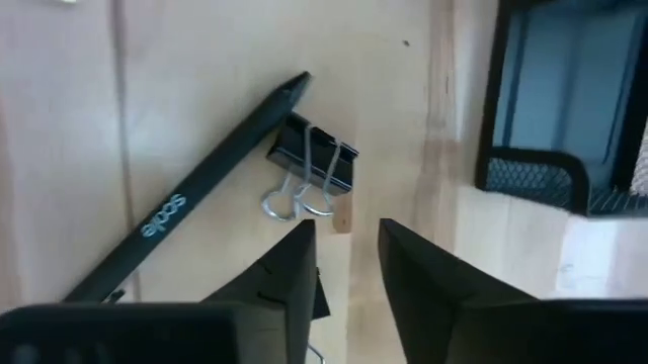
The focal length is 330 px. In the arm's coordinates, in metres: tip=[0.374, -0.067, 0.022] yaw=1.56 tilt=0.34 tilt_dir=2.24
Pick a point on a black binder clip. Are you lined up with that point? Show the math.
Black binder clip: pixel (315, 165)
Spot straight below the gripper: (327, 214)
Gap right in the image ≈ -0.007 m
Gap up in the image ≈ 0.022 m
Image right, in the arm's axes = (cos(yaw), sin(yaw)) = (cos(1.56), sin(1.56)) = (0.011, 1.000)
Image up, in the arm's axes = (-sin(yaw), cos(yaw)) = (-1.000, 0.011)
Move = gap right × image right + gap up × image up = -0.007 × (0.011, 1.000) + 0.022 × (-1.000, 0.011) = (-0.022, -0.007) m
Target = tip + move = (0.374, -0.067) + (-0.022, -0.007) = (0.352, -0.074) m
Length of the move = √((-0.022)² + (-0.007)²) = 0.023 m
Lined up (within 0.02 m)? 0.023 ≥ 0.02, so no
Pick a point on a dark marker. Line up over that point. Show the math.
Dark marker: pixel (208, 172)
Spot straight below the gripper: (327, 214)
Gap right in the image ≈ -0.047 m
Gap up in the image ≈ 0.020 m
Image right, in the arm's axes = (cos(yaw), sin(yaw)) = (cos(1.56), sin(1.56)) = (0.011, 1.000)
Image up, in the arm's axes = (-sin(yaw), cos(yaw)) = (-1.000, 0.011)
Move = gap right × image right + gap up × image up = -0.047 × (0.011, 1.000) + 0.020 × (-1.000, 0.011) = (-0.021, -0.047) m
Target = tip + move = (0.374, -0.067) + (-0.021, -0.047) = (0.353, -0.114) m
Length of the move = √((-0.021)² + (-0.047)²) = 0.051 m
Lined up already (within 0.02 m)? 0.051 ≥ 0.02, so no
